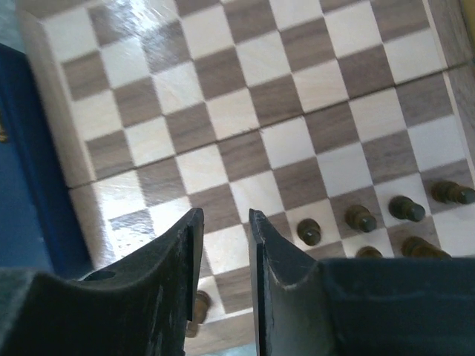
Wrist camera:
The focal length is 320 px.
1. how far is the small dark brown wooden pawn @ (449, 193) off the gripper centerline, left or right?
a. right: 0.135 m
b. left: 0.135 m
a
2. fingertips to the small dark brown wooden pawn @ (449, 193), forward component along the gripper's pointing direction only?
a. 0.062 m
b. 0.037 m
b
